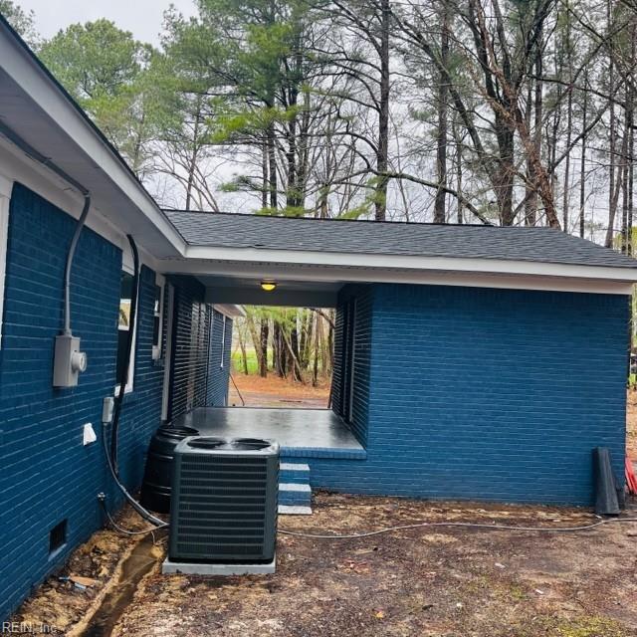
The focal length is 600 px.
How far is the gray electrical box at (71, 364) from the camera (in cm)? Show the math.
Edge pixels: (70, 334), (68, 388)
Real span ≈ 31.7 cm
Span in pixels = sqrt((70 - 68)^2 + (388 - 334)^2) = 54 px
Depth = focal length * real span / span in pixels = 600 * 31.7 / 54 = 352.2 cm
